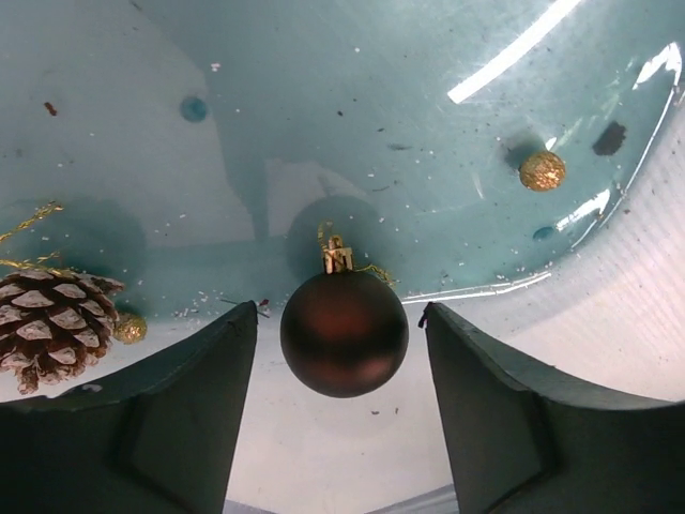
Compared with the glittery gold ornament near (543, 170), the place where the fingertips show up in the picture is lower.
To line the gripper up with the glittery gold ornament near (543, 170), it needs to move 2.5 inches to the right.
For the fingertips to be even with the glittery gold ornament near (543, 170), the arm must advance 1.0 inches.
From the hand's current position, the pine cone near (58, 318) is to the left.
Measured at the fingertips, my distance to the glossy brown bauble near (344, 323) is 0.6 inches.
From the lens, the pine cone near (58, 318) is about 5.5 inches away.
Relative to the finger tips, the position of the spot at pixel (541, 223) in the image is higher.
